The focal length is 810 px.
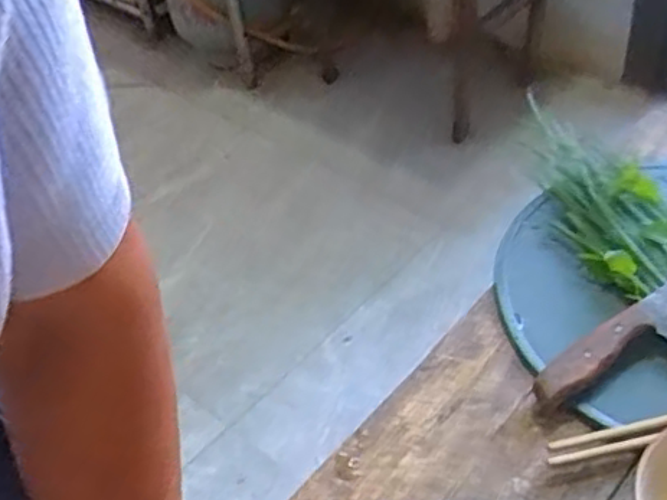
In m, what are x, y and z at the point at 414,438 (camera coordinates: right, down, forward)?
(0.063, 0.148, 0.628)

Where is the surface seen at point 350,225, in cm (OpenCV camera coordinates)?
(3.5, -4.8, 158.9)

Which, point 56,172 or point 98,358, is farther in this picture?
point 98,358

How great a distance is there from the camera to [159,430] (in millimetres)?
351

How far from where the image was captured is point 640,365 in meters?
0.64

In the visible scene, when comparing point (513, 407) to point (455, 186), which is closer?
point (513, 407)

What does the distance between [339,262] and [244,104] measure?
530 mm

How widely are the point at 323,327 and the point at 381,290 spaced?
0.409 feet

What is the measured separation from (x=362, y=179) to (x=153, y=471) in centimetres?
136.6

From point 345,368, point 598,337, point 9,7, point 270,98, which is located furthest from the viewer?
point 270,98

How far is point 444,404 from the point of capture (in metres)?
0.65

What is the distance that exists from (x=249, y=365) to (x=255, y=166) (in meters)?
0.52

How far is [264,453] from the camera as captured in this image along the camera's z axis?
129.4cm

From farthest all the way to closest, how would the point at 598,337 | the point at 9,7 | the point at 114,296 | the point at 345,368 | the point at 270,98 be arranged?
the point at 270,98, the point at 345,368, the point at 598,337, the point at 114,296, the point at 9,7

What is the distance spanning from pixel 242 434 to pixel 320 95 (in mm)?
877

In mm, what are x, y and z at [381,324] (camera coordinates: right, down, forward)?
(85, 134, 1437)

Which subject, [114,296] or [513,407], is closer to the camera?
[114,296]

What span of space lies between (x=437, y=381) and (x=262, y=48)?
140.4 cm

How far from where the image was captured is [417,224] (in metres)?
1.58

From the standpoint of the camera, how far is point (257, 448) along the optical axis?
1.30 meters

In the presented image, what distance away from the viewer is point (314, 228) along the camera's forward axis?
63.71 inches

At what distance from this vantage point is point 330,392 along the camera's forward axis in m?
1.38

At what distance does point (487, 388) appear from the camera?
2.149ft
